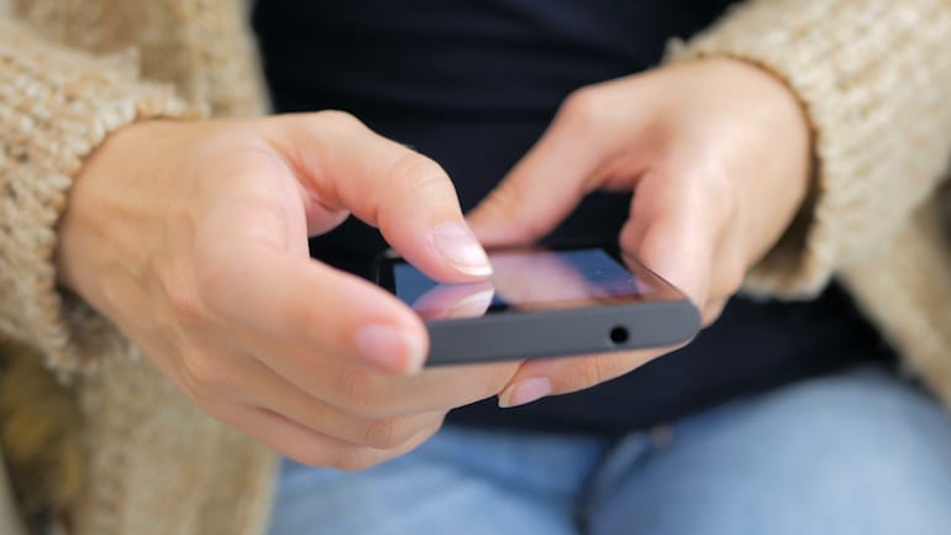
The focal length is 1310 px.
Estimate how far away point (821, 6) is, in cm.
42.3
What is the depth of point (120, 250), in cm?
35.0
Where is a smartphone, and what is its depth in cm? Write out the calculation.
Position in the image: (545, 307)
Edges: (377, 282), (698, 311)
Size in pixels = sqrt((698 - 377)^2 + (311 - 282)^2) = 322 px
Actual size ≈ 7.2 cm
Depth = focal length * actual size / size in pixels = 1310 * 7.2 / 322 = 29.3 cm
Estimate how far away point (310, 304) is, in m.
0.270
